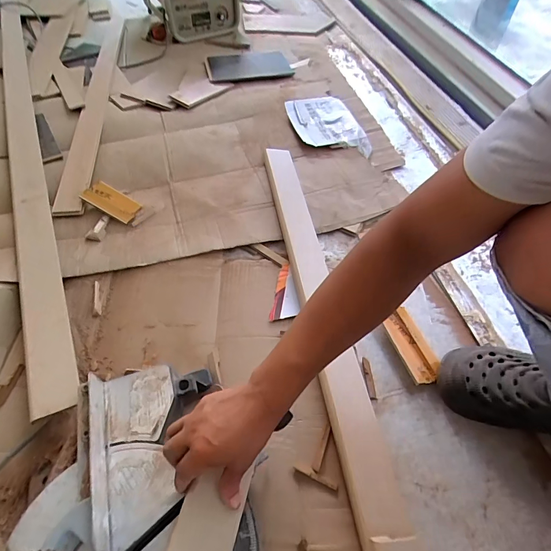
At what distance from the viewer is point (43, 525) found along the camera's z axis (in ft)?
1.36

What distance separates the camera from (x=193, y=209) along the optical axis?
0.80 meters

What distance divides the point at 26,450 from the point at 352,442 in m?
0.46

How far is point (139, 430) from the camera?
0.48 m

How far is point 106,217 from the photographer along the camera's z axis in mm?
744

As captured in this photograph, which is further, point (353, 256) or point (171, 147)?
point (171, 147)

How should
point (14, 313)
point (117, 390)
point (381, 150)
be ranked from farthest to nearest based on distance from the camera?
point (381, 150), point (14, 313), point (117, 390)

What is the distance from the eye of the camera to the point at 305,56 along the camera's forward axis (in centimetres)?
106.8

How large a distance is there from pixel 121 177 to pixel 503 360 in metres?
0.85

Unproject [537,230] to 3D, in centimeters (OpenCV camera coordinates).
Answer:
(17.9, -3.1, 24.6)

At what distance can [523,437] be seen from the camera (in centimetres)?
54.6

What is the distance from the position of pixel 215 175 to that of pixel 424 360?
23.94 inches

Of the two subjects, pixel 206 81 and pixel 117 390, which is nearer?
pixel 117 390

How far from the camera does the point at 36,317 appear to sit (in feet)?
1.93

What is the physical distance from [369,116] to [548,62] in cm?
101.9

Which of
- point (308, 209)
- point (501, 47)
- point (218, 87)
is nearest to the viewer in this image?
point (308, 209)

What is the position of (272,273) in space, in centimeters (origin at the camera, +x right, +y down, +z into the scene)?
(-0.5, -0.4, 71.3)

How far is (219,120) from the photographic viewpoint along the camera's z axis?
3.235 ft

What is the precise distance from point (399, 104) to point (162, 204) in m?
0.68

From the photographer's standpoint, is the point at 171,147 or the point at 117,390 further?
the point at 171,147

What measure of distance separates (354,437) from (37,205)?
739 millimetres

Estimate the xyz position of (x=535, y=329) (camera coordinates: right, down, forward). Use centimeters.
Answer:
(19.0, 3.9, 26.3)

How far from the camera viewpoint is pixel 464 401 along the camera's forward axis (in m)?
0.55
